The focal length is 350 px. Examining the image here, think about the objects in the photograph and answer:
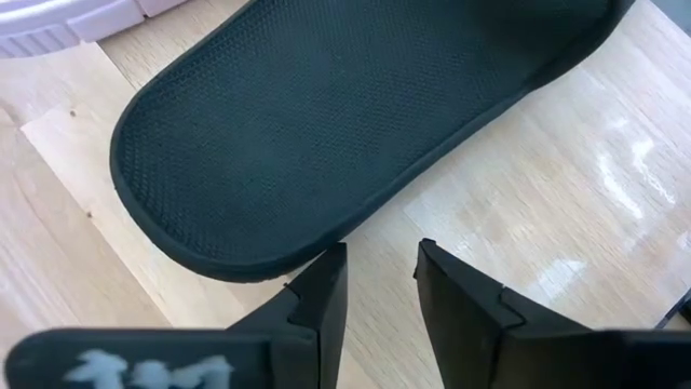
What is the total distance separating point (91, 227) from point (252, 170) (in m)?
0.24

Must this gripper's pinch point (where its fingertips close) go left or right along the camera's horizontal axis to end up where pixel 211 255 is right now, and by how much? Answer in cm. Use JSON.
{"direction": "left", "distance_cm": 4.8}

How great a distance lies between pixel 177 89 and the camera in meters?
0.10

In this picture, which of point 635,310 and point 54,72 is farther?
point 54,72

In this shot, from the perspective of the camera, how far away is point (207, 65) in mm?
107

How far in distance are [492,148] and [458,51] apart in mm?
41

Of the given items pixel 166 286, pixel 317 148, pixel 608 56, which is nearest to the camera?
pixel 317 148

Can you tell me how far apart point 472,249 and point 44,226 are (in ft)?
1.02

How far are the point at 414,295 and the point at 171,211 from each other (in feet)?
0.28

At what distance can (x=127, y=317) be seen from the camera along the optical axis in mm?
257

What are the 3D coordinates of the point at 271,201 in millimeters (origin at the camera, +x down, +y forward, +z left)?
(1, 100, 22)

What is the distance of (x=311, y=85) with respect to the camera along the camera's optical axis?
0.357ft

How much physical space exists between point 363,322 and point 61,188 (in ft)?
0.92

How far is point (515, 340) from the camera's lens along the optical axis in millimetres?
53

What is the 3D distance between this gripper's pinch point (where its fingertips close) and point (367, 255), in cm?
1.7

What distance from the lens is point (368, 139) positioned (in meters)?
0.11

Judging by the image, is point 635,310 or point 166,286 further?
point 166,286

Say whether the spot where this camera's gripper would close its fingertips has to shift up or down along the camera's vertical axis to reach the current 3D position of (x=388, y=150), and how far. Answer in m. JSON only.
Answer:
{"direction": "up", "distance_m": 0.032}

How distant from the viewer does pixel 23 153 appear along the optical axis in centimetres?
27.5

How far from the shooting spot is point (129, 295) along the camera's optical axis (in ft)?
0.85

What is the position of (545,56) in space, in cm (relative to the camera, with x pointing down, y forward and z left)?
(-4.6, 11.5, -6.6)

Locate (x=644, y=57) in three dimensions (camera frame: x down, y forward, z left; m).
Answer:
(-0.059, 0.147, -0.127)

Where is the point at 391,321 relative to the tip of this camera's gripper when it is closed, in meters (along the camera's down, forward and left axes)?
(0.025, 0.013, -0.005)

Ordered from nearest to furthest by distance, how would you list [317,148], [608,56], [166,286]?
[317,148], [608,56], [166,286]

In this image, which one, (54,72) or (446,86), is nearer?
(446,86)

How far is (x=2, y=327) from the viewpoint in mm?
252

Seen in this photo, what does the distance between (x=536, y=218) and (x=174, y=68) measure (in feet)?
0.44
